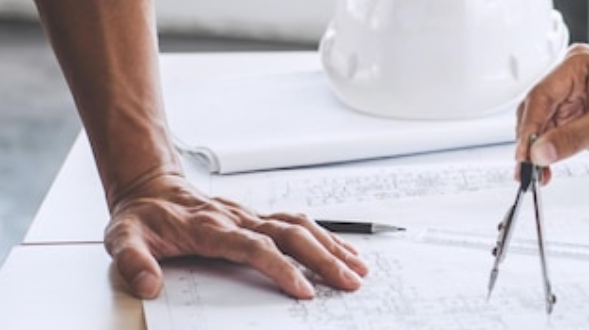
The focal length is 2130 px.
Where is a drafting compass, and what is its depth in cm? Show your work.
Location: (506, 231)
Endpoints: (521, 163), (548, 313)
Apparent size = √((548 − 521)² + (313 − 163)²) = 152 px
True size ≈ 11.8 cm
Distance from the camera = focal length × true size ÷ apparent size = 2130 × 11.8 ÷ 152 = 165.4 cm
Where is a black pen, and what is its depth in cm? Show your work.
Location: (357, 227)
Endpoints: (314, 221), (404, 229)
Apparent size = √((404 − 314)² + (229 − 221)²) = 90 px
True size ≈ 7.5 cm
Distance from the camera = focal length × true size ÷ apparent size = 2130 × 7.5 ÷ 90 = 177.5 cm
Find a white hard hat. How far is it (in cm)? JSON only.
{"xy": [440, 14], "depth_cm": 196.3}
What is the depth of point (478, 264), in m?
1.680
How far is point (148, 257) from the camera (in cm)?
165.4
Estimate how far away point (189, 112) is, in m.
2.035
